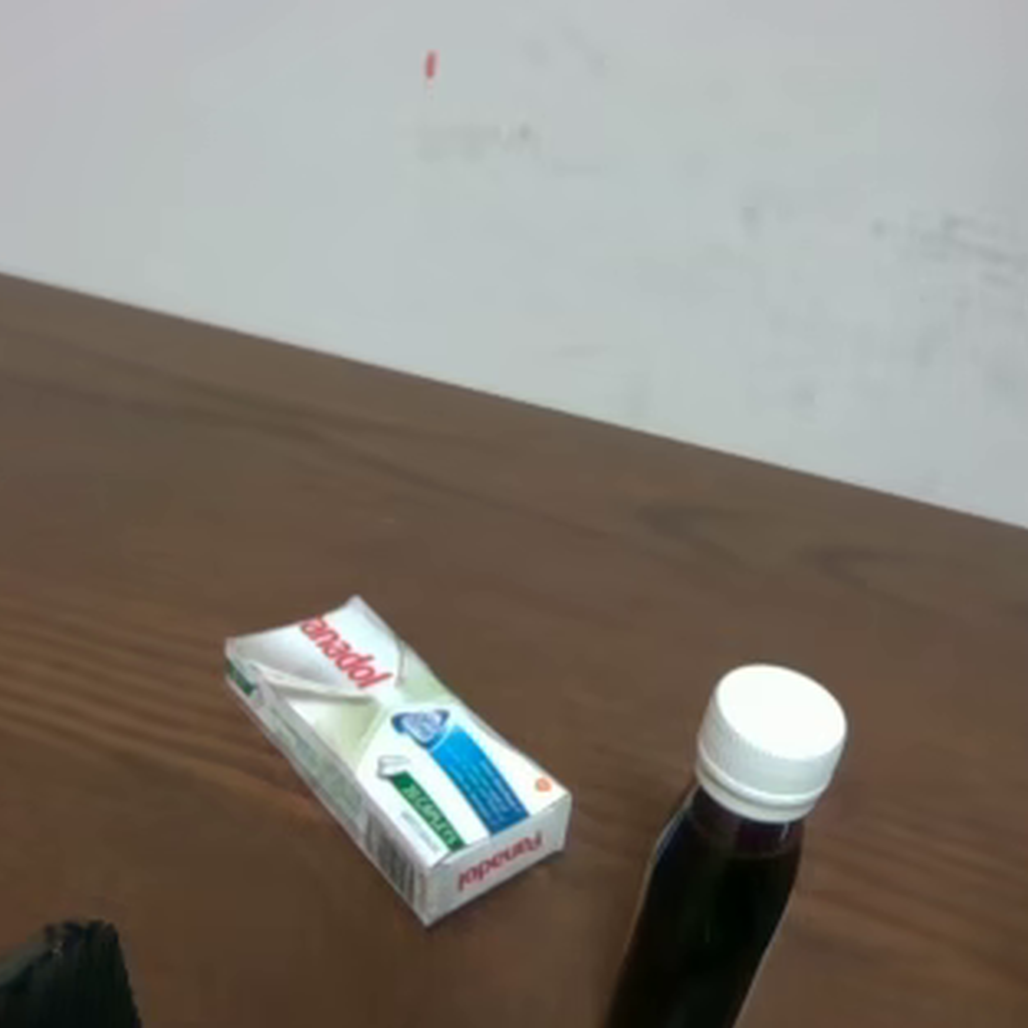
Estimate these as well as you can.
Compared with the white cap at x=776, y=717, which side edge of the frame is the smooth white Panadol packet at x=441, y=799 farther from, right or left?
Right.
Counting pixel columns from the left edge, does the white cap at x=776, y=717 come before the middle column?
No.
